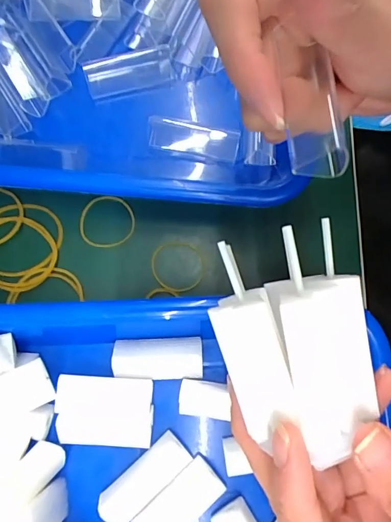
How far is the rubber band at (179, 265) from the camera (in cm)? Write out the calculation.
Edge pixels: (151, 268), (204, 268)
Real size ≈ 3.1 cm
Size in the image = 204 - 151 = 53 px
Focal length ≈ 410 px
Depth = focal length × real size / size in the image = 410 × 3.1 / 53 = 24.0 cm
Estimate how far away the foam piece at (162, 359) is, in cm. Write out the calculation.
Edge pixels: (111, 361), (202, 357)
Real size ≈ 4.7 cm
Size in the image = √((202 - 111)² + (361 - 357)²) = 91 px
Depth = focal length × real size / size in the image = 410 × 4.7 / 91 = 21.2 cm
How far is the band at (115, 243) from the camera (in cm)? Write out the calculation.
Edge pixels: (79, 222), (135, 222)
Real size ≈ 3.3 cm
Size in the image = 135 - 79 = 56 px
Depth = focal length × real size / size in the image = 410 × 3.3 / 56 = 24.2 cm
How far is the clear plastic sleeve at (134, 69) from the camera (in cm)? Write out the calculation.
Edge pixels: (86, 83), (171, 63)
Real size ≈ 5.5 cm
Size in the image = √((171 - 86)² + (83 - 63)²) = 87 px
Depth = focal length × real size / size in the image = 410 × 5.5 / 87 = 25.9 cm
